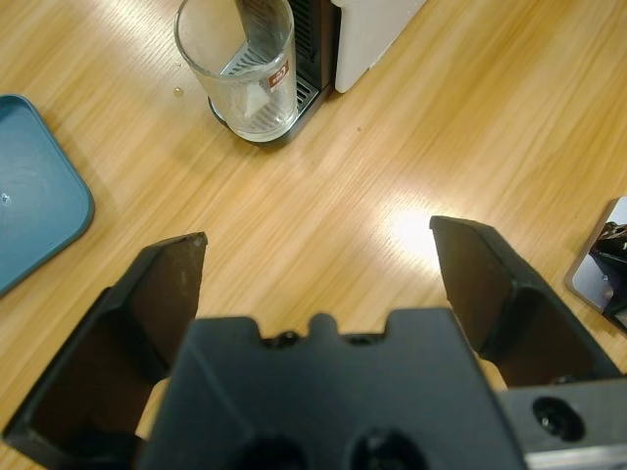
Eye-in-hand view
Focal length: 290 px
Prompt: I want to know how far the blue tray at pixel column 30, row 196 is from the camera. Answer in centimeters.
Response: 26.7 centimeters

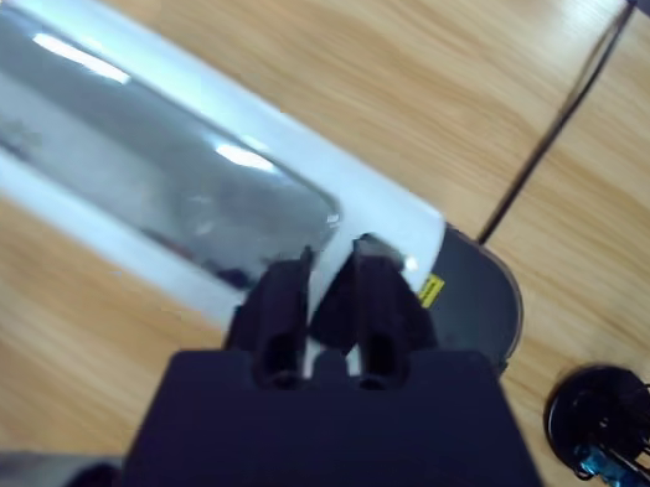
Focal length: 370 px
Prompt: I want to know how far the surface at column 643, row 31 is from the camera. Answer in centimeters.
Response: 35.3 centimeters

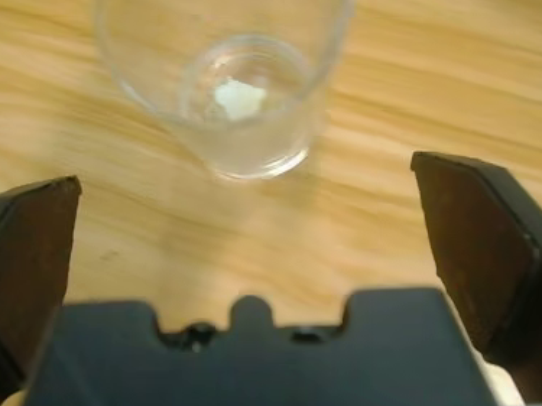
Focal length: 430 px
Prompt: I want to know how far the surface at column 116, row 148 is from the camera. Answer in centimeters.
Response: 20.4 centimeters

